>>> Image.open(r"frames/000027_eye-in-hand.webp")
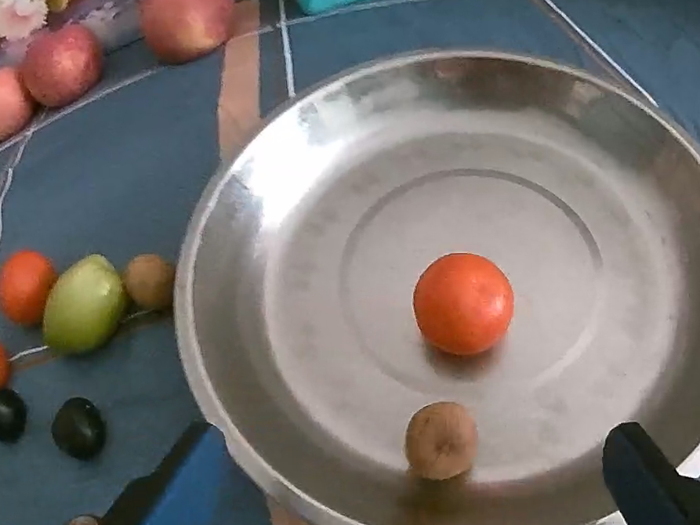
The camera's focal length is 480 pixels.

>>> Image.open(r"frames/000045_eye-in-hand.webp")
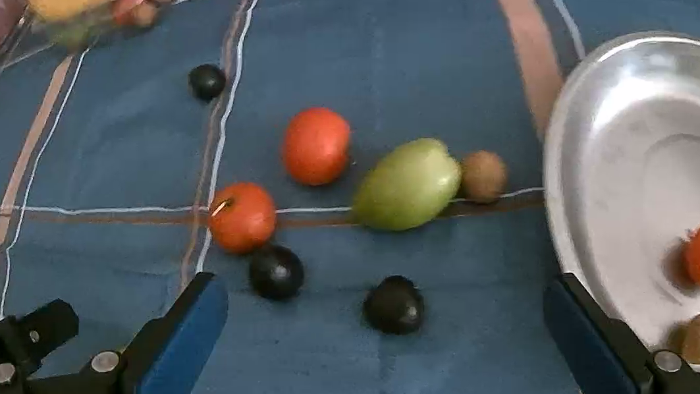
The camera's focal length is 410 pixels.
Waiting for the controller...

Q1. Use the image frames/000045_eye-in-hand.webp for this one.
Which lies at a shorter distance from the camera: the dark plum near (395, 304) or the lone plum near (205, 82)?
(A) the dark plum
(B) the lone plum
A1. A

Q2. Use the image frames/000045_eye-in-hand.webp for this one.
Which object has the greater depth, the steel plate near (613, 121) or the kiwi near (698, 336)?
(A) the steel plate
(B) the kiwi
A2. A

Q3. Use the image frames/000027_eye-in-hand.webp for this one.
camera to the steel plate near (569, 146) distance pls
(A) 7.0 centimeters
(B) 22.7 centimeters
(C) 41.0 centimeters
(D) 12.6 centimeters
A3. B

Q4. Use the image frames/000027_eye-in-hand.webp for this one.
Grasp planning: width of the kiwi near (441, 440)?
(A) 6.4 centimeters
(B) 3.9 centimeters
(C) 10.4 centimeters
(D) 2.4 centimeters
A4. D

